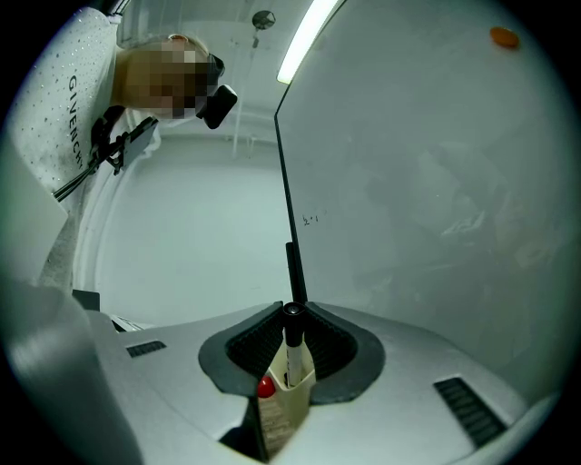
> What distance separates the point at 323,217 from the point at 167,178? (in cm) Return JSON.
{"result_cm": 221.9}
> Check: the point at 378,216 nearer than 30 centimetres to camera? Return JSON.
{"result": true}
> How far is the point at 214,268 from me, looking through this camera? (in cm) Return JSON.
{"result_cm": 132.7}
> how far away is the point at 384,301 from the camera in this shot
(in cm) Return JSON.
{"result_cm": 12.2}
> How far off is the point at 323,217 from whoever took this picture? (in cm) Return JSON.
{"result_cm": 21.9}
> Report the depth value at the point at 341,151. (in cm) Return JSON.
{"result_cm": 18.3}
> Find the real distance, not the image one, between the point at 341,151 and the point at 384,301. (in cm) Return JSON.
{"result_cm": 20.8}
> Estimate the distance from the camera to the point at 167,178. (in cm) Return JSON.
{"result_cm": 141.9}
